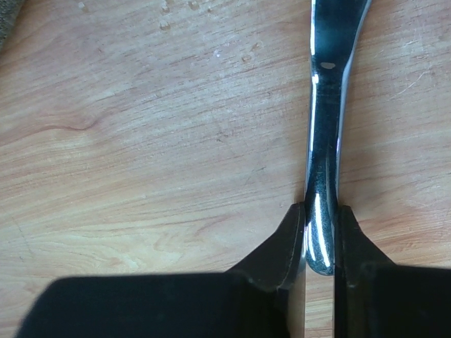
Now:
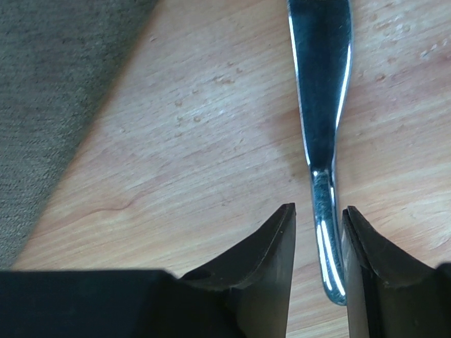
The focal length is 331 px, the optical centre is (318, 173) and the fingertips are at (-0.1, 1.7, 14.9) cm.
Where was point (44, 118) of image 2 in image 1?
out of view
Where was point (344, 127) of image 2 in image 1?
[402, 43]
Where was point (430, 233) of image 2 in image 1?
out of view
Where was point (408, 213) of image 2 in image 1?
out of view
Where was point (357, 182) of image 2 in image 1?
[399, 129]
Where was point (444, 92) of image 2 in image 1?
out of view
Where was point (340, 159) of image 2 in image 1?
[385, 93]
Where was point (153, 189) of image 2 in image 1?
[126, 107]
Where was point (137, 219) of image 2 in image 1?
[104, 146]
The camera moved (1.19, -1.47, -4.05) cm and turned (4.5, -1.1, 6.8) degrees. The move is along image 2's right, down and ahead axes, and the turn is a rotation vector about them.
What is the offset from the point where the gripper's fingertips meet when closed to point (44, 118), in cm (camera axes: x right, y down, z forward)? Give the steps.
Match in image 1: out of view, so can't triangulate
Depth by eye ≈ 13.9 cm
Right of the camera ≈ -11.7 cm
Down from the camera ≈ -2.4 cm
Offset = (right, down, depth) - fingertips = (-11.7, -2.4, 13.9) - (-0.1, 1.7, 14.9) = (-11.6, -4.1, -1.0) cm
Between the fingers? no
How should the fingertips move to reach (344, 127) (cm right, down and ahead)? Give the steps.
Match in image 1: (402, 43)
Lens distortion: small
Without the rotation = (402, 43) rotated by (-4.5, 1.1, -6.8) degrees = (392, 63)
Disparity in y = 63 - 127 = -64 px
Pixels from centre = 63 - 173 = -110 px
Depth = (focal length · move down - pixels from centre · move ahead) / disparity = (331 · (-1.47) - (-110) · (-4.05)) / (-64) = (-486.57 - 445.5) / (-64) = -932.07 / (-64) = 14.6 cm
Right of the camera = (x - centre x) · depth / focal length = (344 - 318) · 14.6 / 331 = 1.1 cm
Down from the camera = (y - centre y) · depth / focal length = (127 - 173) · 14.6 / 331 = -2.0 cm
Offset = (right, down, depth) - fingertips = (1.1, -2.0, 14.6) - (-0.1, 1.7, 14.9) = (1.2, -3.7, -0.3) cm
Between the fingers? no
